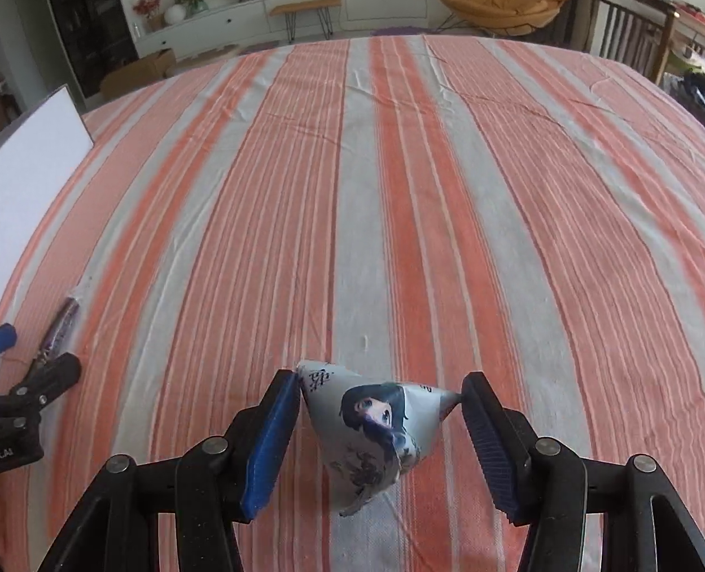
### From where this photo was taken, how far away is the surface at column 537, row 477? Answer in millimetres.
Approximately 61 millimetres

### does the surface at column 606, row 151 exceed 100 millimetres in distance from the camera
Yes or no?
Yes

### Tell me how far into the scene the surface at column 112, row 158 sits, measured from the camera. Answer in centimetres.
Approximately 29.7 centimetres

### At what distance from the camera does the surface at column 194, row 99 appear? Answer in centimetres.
Approximately 34.9 centimetres

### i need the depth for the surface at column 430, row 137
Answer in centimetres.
Approximately 23.6 centimetres

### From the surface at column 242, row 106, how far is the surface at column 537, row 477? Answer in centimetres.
Approximately 36.7 centimetres

